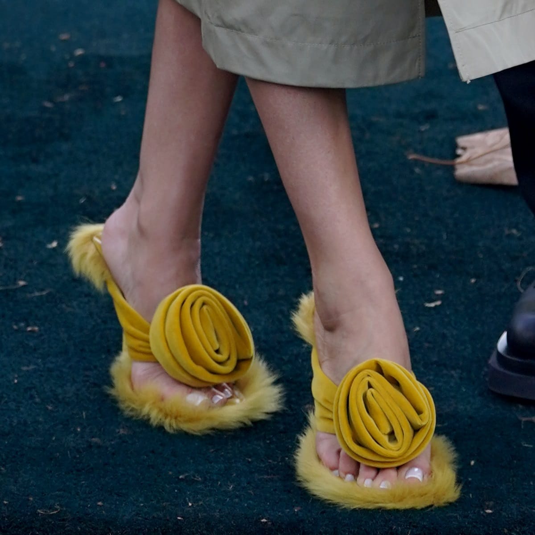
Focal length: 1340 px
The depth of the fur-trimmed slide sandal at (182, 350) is 1.21 m.
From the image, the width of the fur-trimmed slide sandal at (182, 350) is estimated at 0.14 m.
